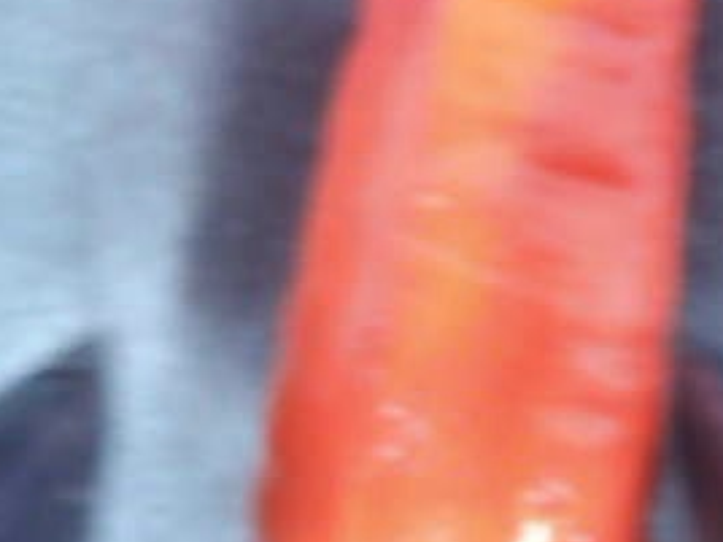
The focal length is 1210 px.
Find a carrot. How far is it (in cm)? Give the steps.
Position in the image: (484, 300)
Opposite edges: (343, 73), (686, 114)
Apparent size = sqrt((686 - 343)^2 + (114 - 73)^2) = 345 px
Actual size: about 3.3 cm
Depth = focal length * actual size / apparent size = 1210 * 3.3 / 345 = 11.6 cm
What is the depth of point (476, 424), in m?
0.106
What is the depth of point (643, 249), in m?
0.111
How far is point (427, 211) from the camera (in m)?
0.109
